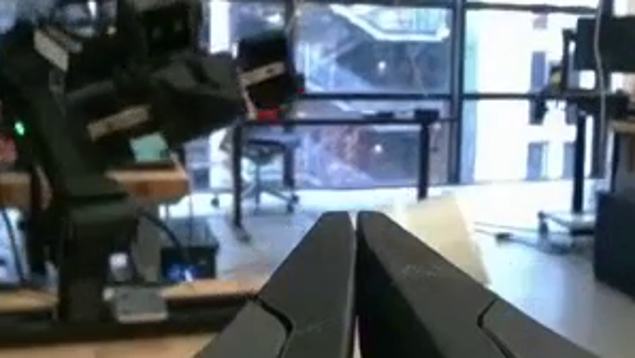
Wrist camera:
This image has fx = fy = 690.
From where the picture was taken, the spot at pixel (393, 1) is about 15 ft away.
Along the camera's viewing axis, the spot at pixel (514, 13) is 15 ft out.
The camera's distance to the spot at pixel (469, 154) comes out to 16 ft.
